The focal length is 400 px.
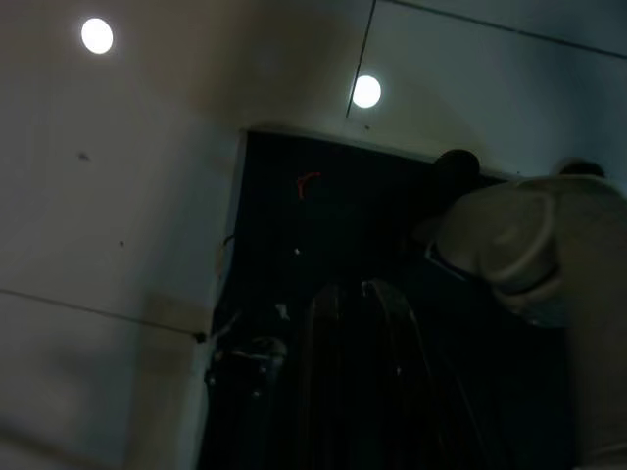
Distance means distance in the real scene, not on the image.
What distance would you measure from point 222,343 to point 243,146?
0.950ft

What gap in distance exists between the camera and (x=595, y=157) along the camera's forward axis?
1.931 ft

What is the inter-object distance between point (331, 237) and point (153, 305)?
290 mm

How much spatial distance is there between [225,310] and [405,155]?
0.346m

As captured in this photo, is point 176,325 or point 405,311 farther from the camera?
point 176,325

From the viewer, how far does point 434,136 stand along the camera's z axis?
581 mm

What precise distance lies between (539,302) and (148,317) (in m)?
0.542

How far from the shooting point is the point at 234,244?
1.877 feet

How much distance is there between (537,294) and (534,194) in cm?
6.6

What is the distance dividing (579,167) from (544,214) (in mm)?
429

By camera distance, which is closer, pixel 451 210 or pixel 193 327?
pixel 451 210

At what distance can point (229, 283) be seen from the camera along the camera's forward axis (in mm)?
579

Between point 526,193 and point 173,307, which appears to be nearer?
point 526,193

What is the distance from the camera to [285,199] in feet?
1.866

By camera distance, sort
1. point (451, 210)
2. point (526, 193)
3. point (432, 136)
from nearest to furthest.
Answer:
1. point (526, 193)
2. point (451, 210)
3. point (432, 136)

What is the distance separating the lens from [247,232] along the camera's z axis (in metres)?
0.570

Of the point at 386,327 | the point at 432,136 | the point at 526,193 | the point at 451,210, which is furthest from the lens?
the point at 432,136

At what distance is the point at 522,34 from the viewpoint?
0.558 m

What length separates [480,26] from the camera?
558mm

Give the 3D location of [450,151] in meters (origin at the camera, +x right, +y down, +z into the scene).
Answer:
(0.193, -0.121, 0.581)

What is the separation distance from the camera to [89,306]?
63.7 centimetres

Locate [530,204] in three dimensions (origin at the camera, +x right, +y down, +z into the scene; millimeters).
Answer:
(142, -20, 265)

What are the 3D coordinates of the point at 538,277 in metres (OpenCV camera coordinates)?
(0.140, 0.027, 0.252)
